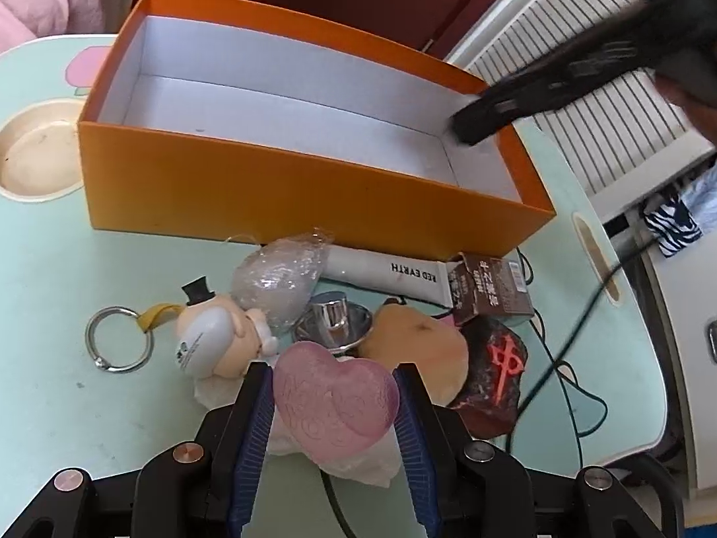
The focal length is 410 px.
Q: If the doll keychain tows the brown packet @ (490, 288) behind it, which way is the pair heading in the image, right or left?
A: left
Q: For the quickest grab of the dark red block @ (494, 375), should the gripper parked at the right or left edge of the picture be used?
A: right
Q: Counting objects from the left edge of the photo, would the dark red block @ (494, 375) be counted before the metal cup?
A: no
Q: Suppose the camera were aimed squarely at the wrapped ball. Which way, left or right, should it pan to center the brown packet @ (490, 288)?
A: right
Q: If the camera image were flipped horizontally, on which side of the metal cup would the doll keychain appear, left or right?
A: right
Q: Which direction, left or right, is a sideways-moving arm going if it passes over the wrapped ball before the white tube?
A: right
